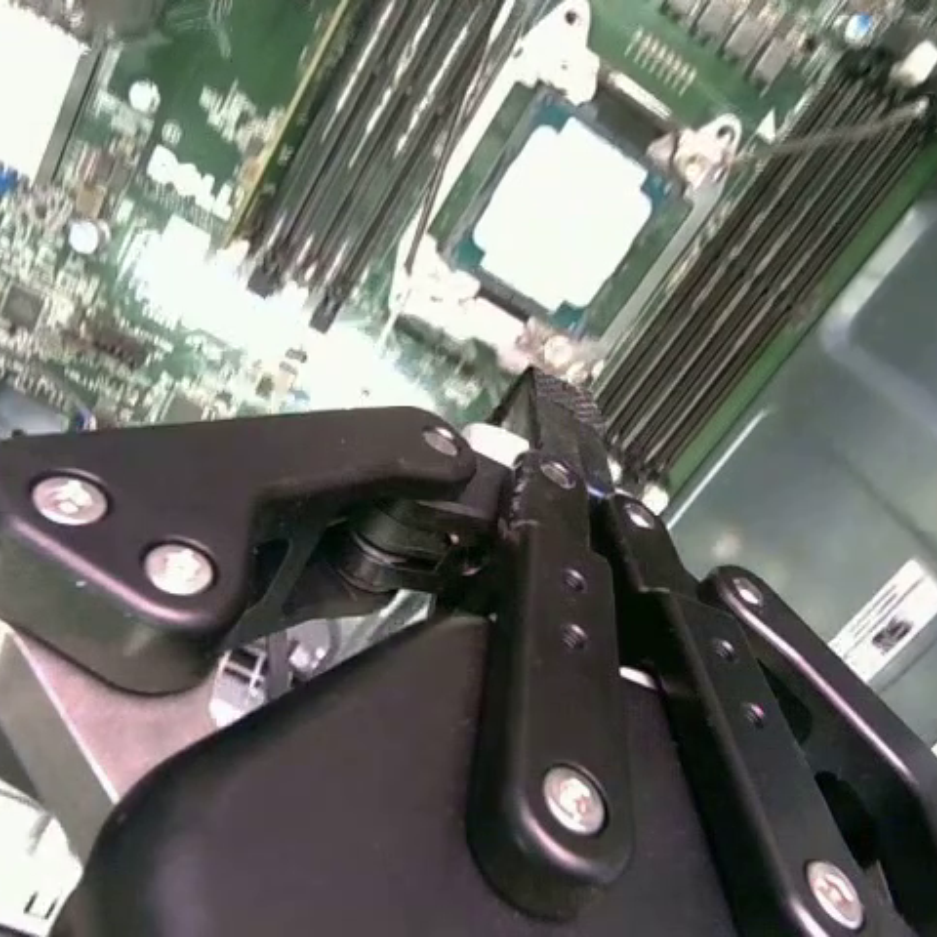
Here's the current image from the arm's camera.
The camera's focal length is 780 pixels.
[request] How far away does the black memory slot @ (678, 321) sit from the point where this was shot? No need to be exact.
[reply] 255 millimeters
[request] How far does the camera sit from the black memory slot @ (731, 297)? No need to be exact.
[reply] 252 millimeters
